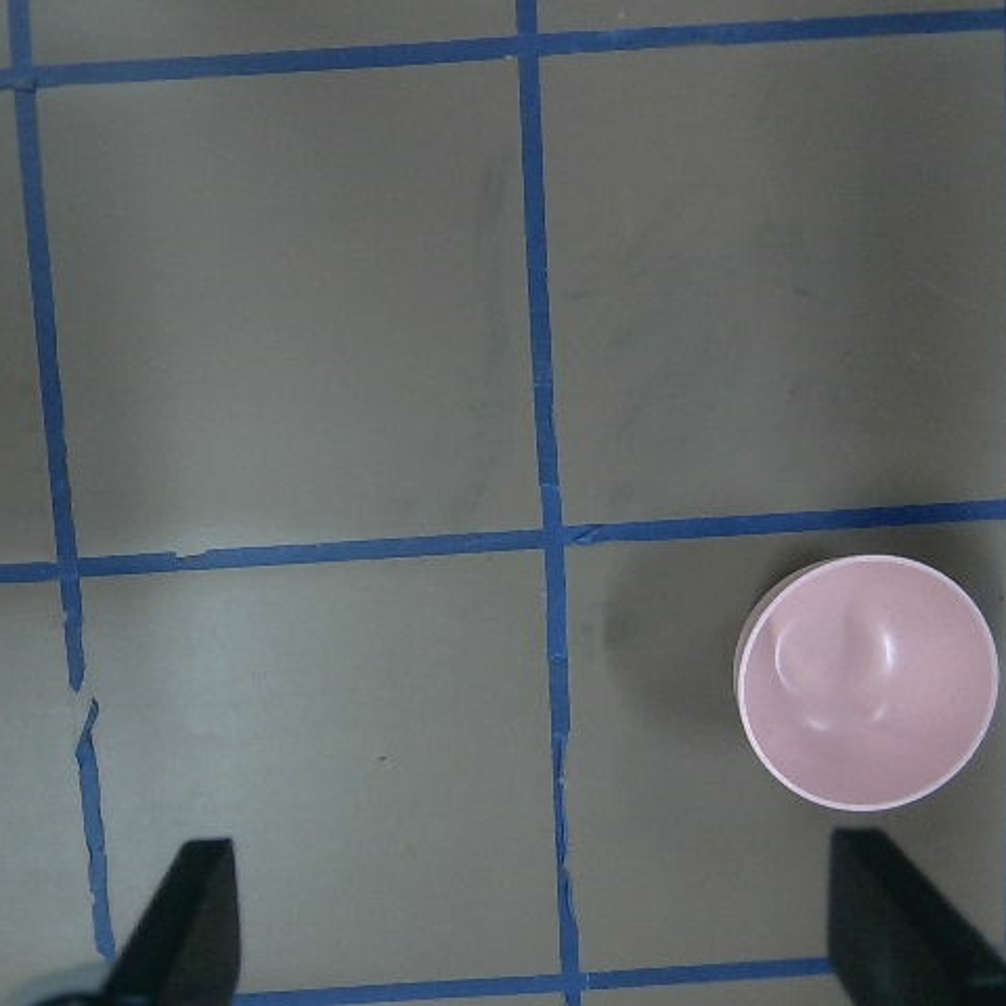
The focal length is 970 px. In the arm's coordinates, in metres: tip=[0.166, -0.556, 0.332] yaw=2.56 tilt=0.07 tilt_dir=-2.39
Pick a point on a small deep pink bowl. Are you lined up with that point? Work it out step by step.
Small deep pink bowl: at (866, 669)
Where the gripper would land: (475, 594)
Error right in the image ≈ 0.197 m
Error up in the image ≈ -0.043 m
Image right, in the arm's axes = (cos(yaw), sin(yaw)) = (cos(2.56), sin(2.56)) = (-0.836, 0.549)
Image up, in the arm's axes = (-sin(yaw), cos(yaw)) = (-0.549, -0.836)
Move = error right × image right + error up × image up = 0.197 × (-0.836, 0.549) + (-0.043) × (-0.549, -0.836) = (-0.141, 0.144) m
Target = tip + move = (0.166, -0.556) + (-0.141, 0.144) = (0.025, -0.412) m
Distance to move = √((-0.141)² + 0.144²) = 0.202 m
Lined up (within 0.02 m)? 0.202 ≥ 0.02, so no
